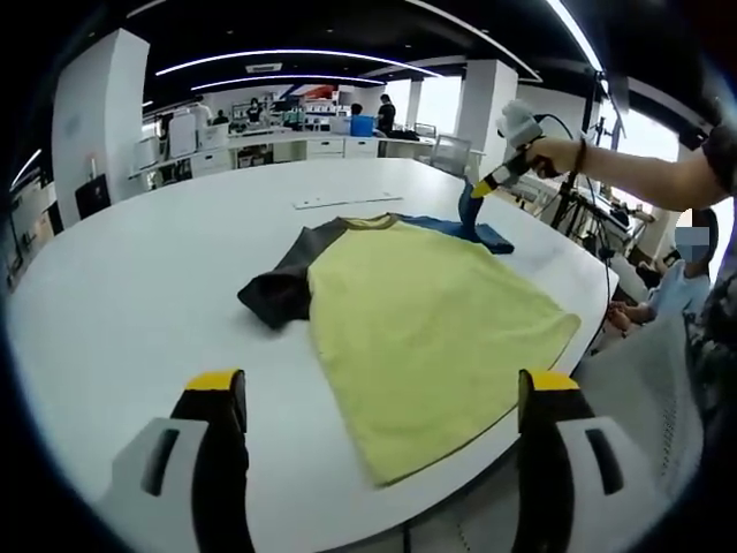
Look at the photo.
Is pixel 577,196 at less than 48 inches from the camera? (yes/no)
Yes
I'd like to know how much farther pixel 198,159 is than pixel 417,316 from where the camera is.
By about 50.0 inches.
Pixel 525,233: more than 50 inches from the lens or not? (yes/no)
No
